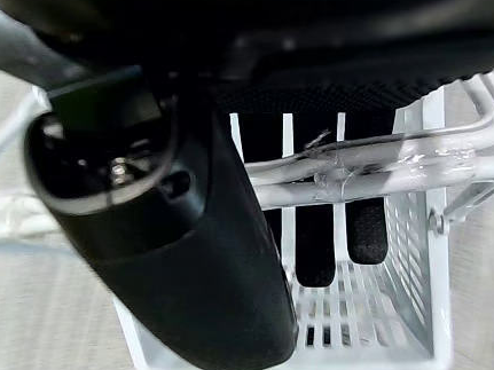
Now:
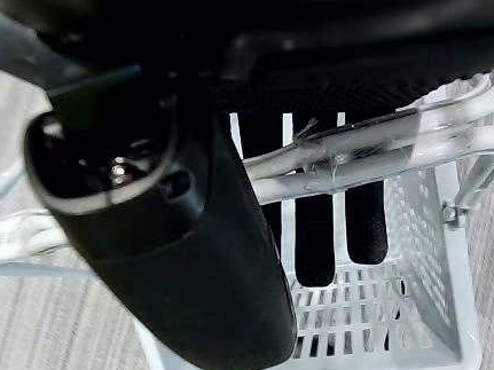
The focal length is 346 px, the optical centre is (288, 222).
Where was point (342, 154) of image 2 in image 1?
moved
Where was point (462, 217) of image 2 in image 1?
moved
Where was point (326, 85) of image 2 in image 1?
on the gripper
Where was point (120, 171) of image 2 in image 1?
on the gripper
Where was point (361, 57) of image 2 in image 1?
on the gripper
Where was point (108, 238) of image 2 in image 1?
on the gripper
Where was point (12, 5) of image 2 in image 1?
on the gripper
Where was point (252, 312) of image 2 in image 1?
on the gripper
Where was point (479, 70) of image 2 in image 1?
on the gripper
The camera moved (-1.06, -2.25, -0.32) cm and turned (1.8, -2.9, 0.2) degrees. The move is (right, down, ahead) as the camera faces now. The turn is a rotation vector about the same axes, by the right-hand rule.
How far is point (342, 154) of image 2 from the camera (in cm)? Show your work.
Same point in image 1: it moved, so can't triangulate
Depth ≈ 9.8 cm
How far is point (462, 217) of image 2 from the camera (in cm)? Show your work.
Same point in image 1: it moved, so can't triangulate
Depth ≈ 23.5 cm
